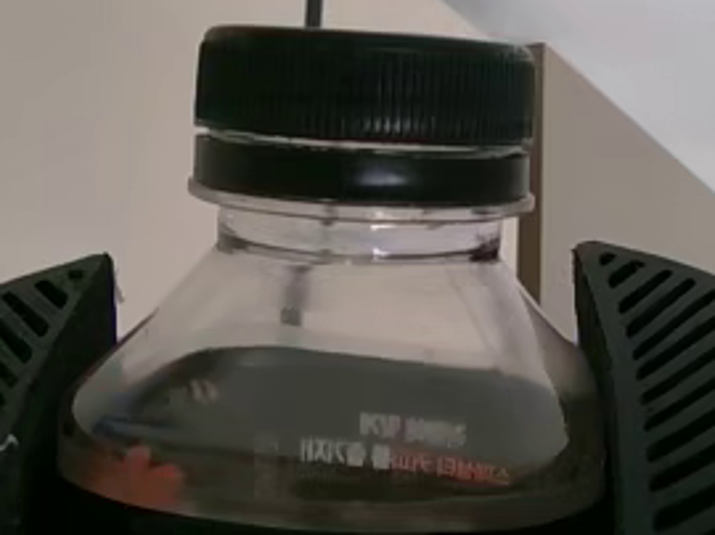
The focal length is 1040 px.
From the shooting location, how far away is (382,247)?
105mm

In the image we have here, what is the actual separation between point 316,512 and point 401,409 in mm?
12

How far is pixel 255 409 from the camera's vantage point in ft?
0.32

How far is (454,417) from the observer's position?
0.09m

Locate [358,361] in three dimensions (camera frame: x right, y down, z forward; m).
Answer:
(0.000, 0.009, 0.099)

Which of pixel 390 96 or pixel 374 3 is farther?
pixel 374 3

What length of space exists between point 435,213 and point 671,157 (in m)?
1.00

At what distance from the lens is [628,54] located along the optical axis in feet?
2.80

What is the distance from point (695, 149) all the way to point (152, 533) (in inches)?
39.33

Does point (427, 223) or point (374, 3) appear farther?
point (374, 3)

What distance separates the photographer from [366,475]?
90mm

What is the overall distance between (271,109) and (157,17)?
1.601ft

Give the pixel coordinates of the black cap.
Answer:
[366,91]

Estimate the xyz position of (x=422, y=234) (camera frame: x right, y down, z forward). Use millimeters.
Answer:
(7, -3, 105)

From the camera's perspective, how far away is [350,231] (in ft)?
0.34

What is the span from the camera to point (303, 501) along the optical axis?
0.293 ft

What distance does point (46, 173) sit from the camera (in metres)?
0.51
